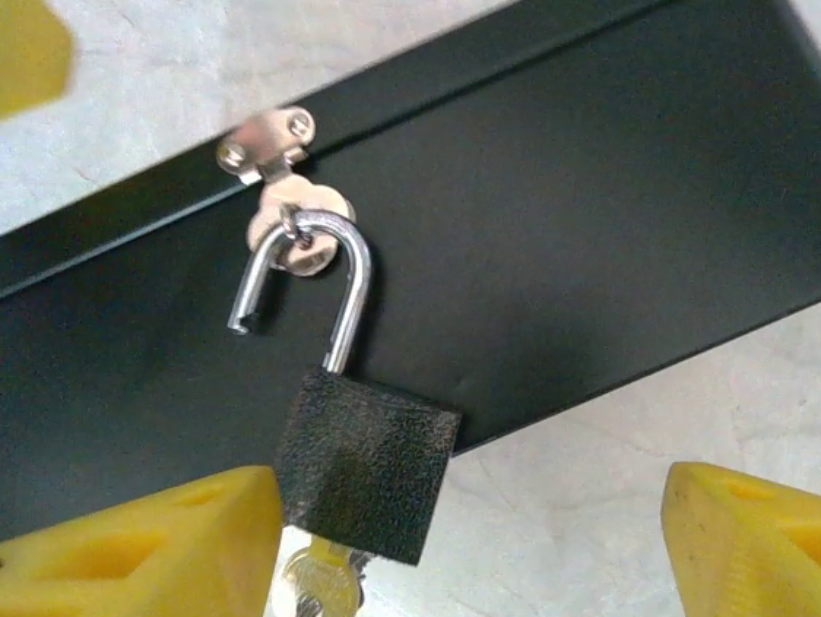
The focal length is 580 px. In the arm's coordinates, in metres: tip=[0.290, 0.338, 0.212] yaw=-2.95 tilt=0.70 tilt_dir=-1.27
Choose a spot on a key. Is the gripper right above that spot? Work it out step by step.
Key: at (323, 591)
Going straight down, the gripper lands at: (508, 443)
Gap right in the image ≈ -0.030 m
Gap up in the image ≈ -0.020 m
Image right, in the arm's axes = (cos(yaw), sin(yaw)) = (cos(-2.95), sin(-2.95)) = (-0.982, -0.190)
Image up, in the arm's axes = (-sin(yaw), cos(yaw)) = (0.190, -0.982)
Move = gap right * image right + gap up * image up = -0.030 * (-0.982, -0.190) + (-0.020) * (0.190, -0.982) = (0.026, 0.025) m
Target = tip + move = (0.290, 0.338) + (0.026, 0.025) = (0.316, 0.363) m
Distance to move = sqrt(0.026^2 + 0.025^2) = 0.036 m
Lined up (within 0.02 m)? 0.036 >= 0.02, so no
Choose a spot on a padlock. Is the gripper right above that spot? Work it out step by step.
Padlock: at (367, 459)
Going straight down, the gripper lands at: (508, 443)
Gap right in the image ≈ -0.020 m
Gap up in the image ≈ 0.005 m (measured parallel to the ground, though from here the point appears below the landing spot)
Image right, in the arm's axes = (cos(yaw), sin(yaw)) = (cos(-2.95), sin(-2.95)) = (-0.982, -0.190)
Image up, in the arm's axes = (-sin(yaw), cos(yaw)) = (0.190, -0.982)
Move = gap right * image right + gap up * image up = -0.020 * (-0.982, -0.190) + 0.005 * (0.190, -0.982) = (0.021, -0.001) m
Target = tip + move = (0.290, 0.338) + (0.021, -0.001) = (0.311, 0.337) m
Distance to move = sqrt(0.021^2 + (-0.001)^2) = 0.021 m
Lined up (within 0.02 m)? 0.021 >= 0.02, so no
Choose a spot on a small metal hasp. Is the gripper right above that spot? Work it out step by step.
Small metal hasp: at (266, 151)
Going straight down, the gripper lands at: (508, 443)
Gap right in the image ≈ -0.046 m
Gap up in the image ≈ 0.070 m
Image right, in the arm's axes = (cos(yaw), sin(yaw)) = (cos(-2.95), sin(-2.95)) = (-0.982, -0.190)
Image up, in the arm's axes = (-sin(yaw), cos(yaw)) = (0.190, -0.982)
Move = gap right * image right + gap up * image up = -0.046 * (-0.982, -0.190) + 0.070 * (0.190, -0.982) = (0.058, -0.060) m
Target = tip + move = (0.290, 0.338) + (0.058, -0.060) = (0.348, 0.278) m
Distance to move = sqrt(0.058^2 + (-0.060)^2) = 0.083 m
Lined up (within 0.02 m)? 0.083 >= 0.02, so no
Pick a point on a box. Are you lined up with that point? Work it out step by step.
Box: at (614, 218)
Going straight down, the gripper lands at: (508, 443)
Gap right in the image ≈ 0.030 m
Gap up in the image ≈ 0.052 m
Image right, in the arm's axes = (cos(yaw), sin(yaw)) = (cos(-2.95), sin(-2.95)) = (-0.982, -0.190)
Image up, in the arm's axes = (-sin(yaw), cos(yaw)) = (0.190, -0.982)
Move = gap right * image right + gap up * image up = 0.030 * (-0.982, -0.190) + 0.052 * (0.190, -0.982) = (-0.020, -0.057) m
Target = tip + move = (0.290, 0.338) + (-0.020, -0.057) = (0.270, 0.281) m
Distance to move = sqrt((-0.020)^2 + (-0.057)^2) = 0.060 m
Lined up (within 0.02 m)? 0.060 >= 0.02, so no
